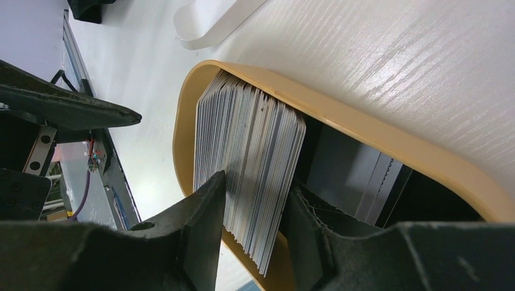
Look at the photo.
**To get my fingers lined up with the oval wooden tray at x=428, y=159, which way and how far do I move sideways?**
About 0.060 meters to the right, I think.

